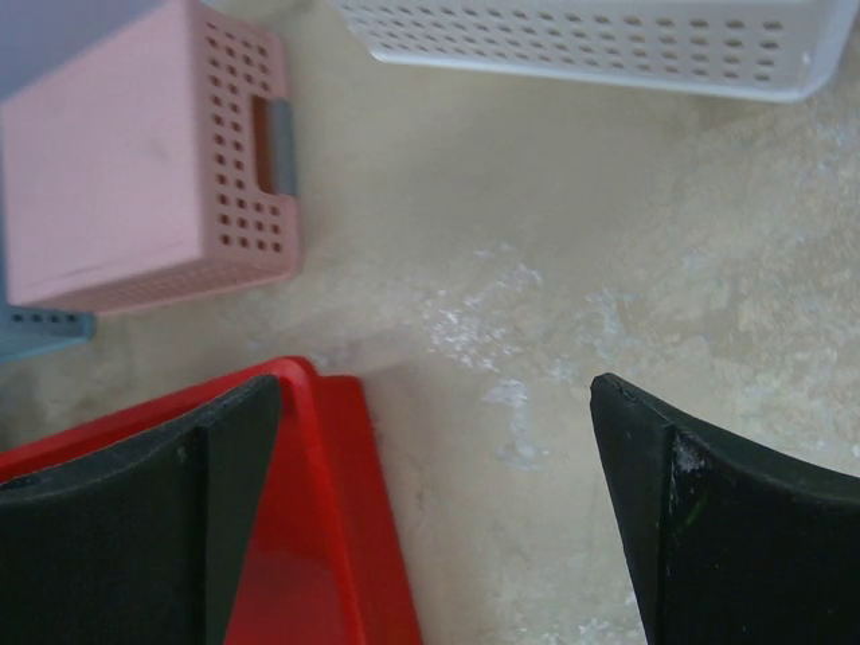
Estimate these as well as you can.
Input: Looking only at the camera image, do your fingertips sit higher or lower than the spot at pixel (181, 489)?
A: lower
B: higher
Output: B
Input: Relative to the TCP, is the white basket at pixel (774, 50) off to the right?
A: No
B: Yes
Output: B
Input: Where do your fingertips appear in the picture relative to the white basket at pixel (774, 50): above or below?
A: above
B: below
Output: B
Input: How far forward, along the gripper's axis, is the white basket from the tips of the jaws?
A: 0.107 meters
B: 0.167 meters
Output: B
